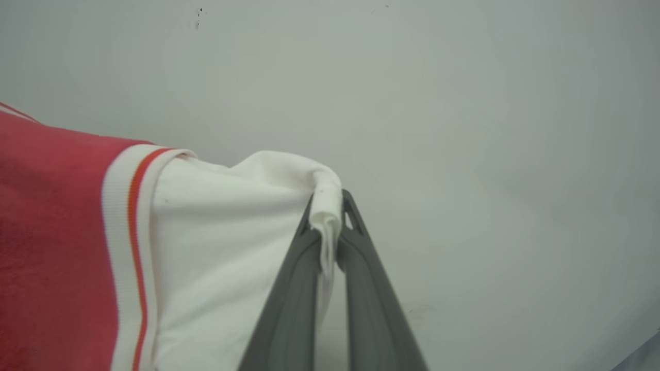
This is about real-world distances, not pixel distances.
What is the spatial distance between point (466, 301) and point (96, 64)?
91.9 cm

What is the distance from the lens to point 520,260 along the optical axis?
51.9 cm

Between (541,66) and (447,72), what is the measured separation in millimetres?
130

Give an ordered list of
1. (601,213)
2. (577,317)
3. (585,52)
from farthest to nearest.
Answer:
1. (577,317)
2. (601,213)
3. (585,52)

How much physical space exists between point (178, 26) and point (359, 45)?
322 millimetres

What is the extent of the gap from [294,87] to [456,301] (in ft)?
1.89

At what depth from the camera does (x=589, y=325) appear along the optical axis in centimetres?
55.6

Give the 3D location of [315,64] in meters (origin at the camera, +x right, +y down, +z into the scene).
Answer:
(-0.023, -0.206, 0.434)

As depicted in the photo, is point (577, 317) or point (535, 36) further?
point (577, 317)

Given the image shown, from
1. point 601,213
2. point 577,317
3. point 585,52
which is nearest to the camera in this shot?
point 585,52

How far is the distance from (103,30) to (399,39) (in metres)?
0.54

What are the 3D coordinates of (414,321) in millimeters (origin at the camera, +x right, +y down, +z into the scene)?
(203, 329, 588)

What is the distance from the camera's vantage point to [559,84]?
1.190 ft

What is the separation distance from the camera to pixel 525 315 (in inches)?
22.12

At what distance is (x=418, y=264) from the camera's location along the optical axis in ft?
1.78

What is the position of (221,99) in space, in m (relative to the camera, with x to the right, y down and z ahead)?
(-0.202, -0.157, 0.469)

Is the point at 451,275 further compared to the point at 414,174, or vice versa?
the point at 451,275

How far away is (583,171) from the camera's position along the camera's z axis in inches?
16.07

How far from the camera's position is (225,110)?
1.556ft

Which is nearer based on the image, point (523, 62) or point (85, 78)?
point (523, 62)

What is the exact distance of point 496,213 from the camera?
0.49 m

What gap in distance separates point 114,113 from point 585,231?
3.215 feet

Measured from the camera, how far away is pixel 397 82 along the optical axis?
16.92 inches
